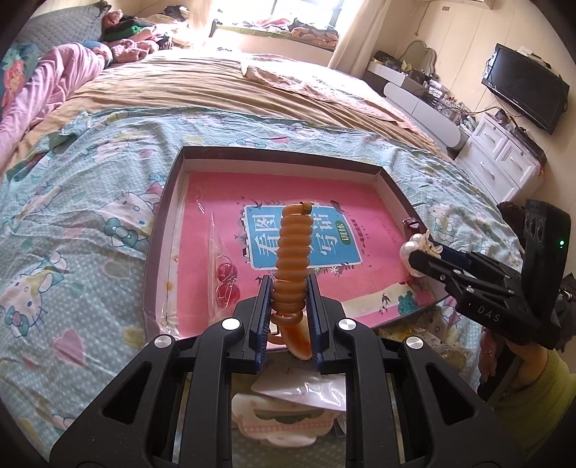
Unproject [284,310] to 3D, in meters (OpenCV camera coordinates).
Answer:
(-0.002, 0.040, 0.104)

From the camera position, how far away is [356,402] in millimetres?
44

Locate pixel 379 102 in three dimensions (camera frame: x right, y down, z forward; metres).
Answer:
(0.483, -0.666, 0.948)

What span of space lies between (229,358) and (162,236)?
0.14 meters

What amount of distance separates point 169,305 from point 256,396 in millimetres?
96

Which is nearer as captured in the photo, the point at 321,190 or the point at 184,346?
the point at 184,346

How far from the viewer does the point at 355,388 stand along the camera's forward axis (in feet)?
0.16

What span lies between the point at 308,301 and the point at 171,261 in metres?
0.14

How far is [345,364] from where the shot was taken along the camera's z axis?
6.5 centimetres

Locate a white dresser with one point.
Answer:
(500,162)

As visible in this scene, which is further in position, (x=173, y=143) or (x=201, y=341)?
(x=173, y=143)

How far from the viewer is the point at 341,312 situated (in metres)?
0.09

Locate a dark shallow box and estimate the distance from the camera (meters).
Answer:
(277,153), 0.277 meters

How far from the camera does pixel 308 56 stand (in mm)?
2067

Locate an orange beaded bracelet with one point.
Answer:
(292, 252)

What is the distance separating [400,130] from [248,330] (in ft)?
2.75

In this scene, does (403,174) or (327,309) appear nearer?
(327,309)

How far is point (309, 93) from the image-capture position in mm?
633

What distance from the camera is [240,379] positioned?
0.13 m

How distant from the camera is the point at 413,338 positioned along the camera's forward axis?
0.213ft
